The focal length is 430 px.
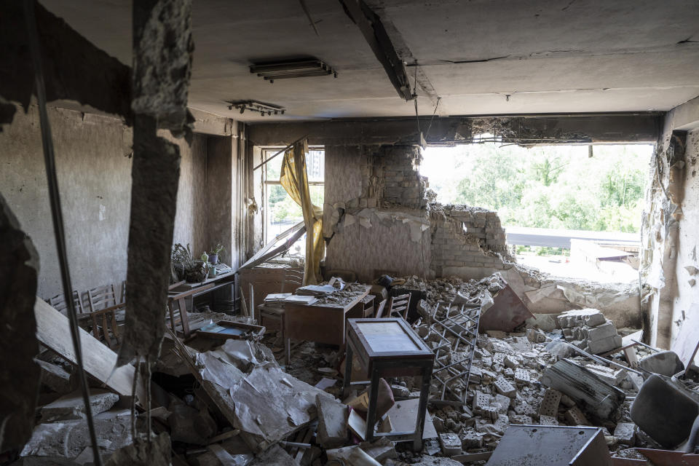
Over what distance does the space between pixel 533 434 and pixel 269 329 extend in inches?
152

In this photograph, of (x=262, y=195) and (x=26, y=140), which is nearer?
(x=26, y=140)

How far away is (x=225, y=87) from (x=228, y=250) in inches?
139

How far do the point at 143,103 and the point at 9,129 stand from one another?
4.65 metres

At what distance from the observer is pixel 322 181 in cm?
807

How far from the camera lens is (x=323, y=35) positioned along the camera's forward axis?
127 inches

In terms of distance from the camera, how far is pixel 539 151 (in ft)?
62.2

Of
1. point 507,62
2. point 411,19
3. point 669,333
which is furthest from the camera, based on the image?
point 669,333

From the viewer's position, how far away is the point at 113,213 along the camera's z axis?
6.08 meters

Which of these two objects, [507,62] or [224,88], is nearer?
[507,62]

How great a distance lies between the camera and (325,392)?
4117mm

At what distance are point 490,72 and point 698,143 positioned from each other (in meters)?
3.48

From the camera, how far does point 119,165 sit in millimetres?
6125

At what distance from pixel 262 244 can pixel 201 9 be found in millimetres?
6126

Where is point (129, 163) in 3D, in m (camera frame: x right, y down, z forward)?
(-3.23, -1.02, 6.25)

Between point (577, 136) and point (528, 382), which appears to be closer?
point (528, 382)

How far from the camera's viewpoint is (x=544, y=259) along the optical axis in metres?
12.2

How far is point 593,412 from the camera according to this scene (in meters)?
4.44

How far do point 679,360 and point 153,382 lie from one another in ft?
19.5

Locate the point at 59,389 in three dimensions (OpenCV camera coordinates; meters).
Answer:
(-2.20, 1.18, 3.23)

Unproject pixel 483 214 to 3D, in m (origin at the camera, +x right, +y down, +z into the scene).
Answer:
(2.28, -0.31, 7.23)

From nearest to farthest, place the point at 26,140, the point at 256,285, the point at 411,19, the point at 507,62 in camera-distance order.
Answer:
the point at 411,19 → the point at 507,62 → the point at 26,140 → the point at 256,285

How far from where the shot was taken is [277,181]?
8312 millimetres
